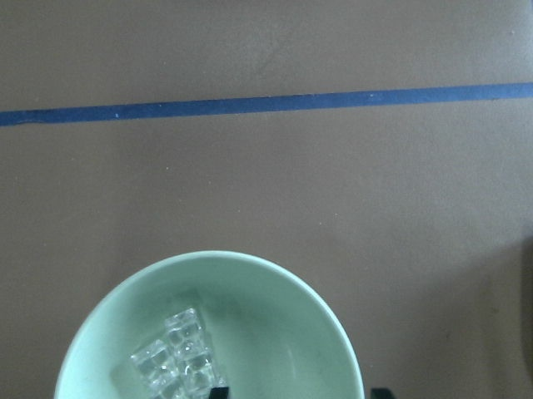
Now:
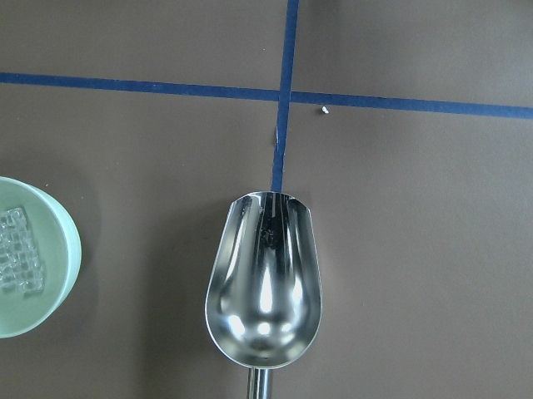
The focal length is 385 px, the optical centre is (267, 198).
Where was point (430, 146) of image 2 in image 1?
out of view
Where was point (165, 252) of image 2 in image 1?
[437, 342]
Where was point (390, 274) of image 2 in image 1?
out of view
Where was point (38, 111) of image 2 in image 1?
[201, 154]
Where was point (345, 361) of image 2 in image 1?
out of view
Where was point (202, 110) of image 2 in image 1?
[447, 120]
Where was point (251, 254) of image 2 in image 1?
out of view
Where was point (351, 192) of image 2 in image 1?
out of view
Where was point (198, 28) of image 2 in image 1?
[417, 16]
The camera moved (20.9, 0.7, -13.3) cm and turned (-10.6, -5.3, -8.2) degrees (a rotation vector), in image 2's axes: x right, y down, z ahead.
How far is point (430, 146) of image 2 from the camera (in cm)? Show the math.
Same point in image 1: out of view, so can't triangulate
Depth by eye ≈ 34.6 cm
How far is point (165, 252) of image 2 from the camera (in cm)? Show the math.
Same point in image 1: (437, 342)
Lens distortion: small
Corrected for the turn = (437, 342) rotated by (10.6, 5.3, 8.2) degrees = (453, 294)
Shift in x = 453 − 165 = 288 px
Pixels from centre = 453 − 267 = 186 px
Depth = (focal length × move right − pixels from centre × move ahead) ÷ shift = (385 × 20.9 − 186 × (-13.3)) ÷ 288 = (8046.5 − (-2473.8)) ÷ 288 = 10520.3 ÷ 288 = 36.5 cm
